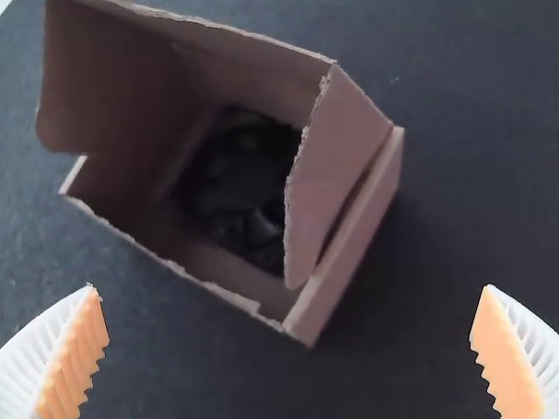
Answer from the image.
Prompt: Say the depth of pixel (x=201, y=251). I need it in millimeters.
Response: I'd estimate 359 millimeters.

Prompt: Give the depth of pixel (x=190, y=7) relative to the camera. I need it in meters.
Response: Around 0.454 meters.

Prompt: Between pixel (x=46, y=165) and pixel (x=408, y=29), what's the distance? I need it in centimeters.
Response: About 34.4 centimeters apart.

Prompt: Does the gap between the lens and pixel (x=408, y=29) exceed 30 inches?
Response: nope

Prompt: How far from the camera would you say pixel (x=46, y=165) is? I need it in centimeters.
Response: I'd estimate 41.9 centimeters.

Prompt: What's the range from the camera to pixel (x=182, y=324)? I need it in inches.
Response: I'd estimate 13.5 inches.

